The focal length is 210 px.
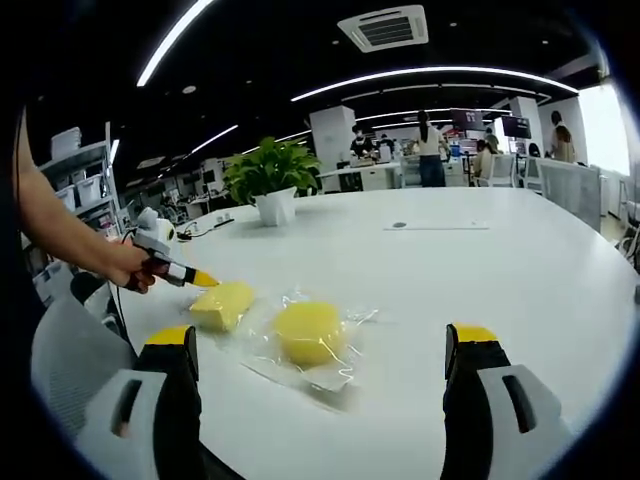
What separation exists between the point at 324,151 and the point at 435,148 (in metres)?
3.579

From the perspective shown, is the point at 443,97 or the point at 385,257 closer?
the point at 385,257

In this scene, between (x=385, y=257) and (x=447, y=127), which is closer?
(x=385, y=257)

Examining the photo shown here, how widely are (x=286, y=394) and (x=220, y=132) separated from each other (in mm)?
5663

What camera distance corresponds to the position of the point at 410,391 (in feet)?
0.471

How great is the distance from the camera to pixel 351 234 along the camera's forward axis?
21.91 inches

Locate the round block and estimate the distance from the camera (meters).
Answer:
[310, 331], 0.203 meters

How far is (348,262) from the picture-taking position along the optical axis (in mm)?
413

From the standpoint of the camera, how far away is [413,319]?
0.234 metres

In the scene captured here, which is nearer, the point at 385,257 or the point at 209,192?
the point at 385,257

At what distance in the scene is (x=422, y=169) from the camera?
2.452 m

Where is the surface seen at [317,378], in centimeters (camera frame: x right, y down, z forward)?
(-0.4, 14.8, 18.2)

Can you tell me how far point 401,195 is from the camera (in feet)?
2.905

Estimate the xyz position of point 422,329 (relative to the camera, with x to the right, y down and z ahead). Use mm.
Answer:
(121, 113, 214)

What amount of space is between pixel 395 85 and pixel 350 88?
1049 mm

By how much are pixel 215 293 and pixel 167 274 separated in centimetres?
10.1

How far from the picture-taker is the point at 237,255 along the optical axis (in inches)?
22.26

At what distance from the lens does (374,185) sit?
3.111m
